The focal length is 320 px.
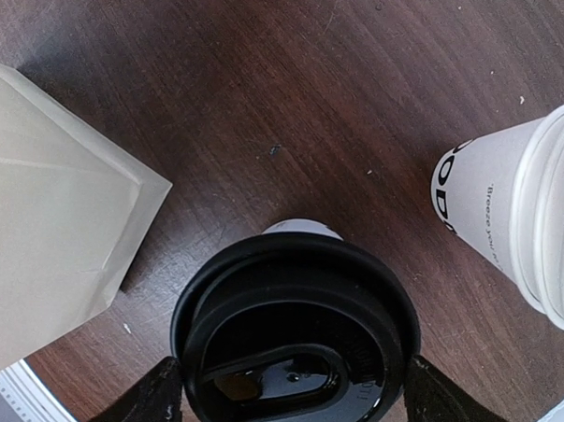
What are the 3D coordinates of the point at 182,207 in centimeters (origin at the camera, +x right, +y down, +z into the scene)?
(-6.8, -0.2, 21.0)

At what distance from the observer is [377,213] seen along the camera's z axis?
201 mm

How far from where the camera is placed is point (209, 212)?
20.9cm

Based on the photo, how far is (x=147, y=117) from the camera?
0.202 meters

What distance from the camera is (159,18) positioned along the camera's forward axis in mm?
190

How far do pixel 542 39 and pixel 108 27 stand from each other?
347mm

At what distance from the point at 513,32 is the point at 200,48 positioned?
0.774ft

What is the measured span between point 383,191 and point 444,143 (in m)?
0.055

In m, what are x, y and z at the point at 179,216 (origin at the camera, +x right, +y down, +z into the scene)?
(-0.071, 0.004, 0.211)

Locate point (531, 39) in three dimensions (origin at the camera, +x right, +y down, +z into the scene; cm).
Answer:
(19.6, -13.5, 17.0)

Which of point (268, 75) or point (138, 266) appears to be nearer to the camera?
point (268, 75)

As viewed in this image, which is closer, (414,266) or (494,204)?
(494,204)

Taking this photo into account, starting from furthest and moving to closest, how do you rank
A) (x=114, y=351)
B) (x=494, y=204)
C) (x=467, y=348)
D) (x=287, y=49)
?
1. (x=114, y=351)
2. (x=467, y=348)
3. (x=287, y=49)
4. (x=494, y=204)

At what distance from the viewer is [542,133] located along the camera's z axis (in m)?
0.080

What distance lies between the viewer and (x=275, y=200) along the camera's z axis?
204 millimetres

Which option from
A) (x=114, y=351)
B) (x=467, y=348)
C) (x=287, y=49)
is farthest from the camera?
(x=114, y=351)

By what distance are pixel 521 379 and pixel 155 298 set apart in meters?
0.339

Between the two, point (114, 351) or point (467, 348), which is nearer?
point (467, 348)

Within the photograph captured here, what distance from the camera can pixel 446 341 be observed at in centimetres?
21.2

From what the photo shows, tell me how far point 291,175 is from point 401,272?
100 mm

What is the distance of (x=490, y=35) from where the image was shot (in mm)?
174

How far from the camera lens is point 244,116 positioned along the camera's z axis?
0.197 meters

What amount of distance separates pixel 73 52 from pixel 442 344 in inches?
14.84
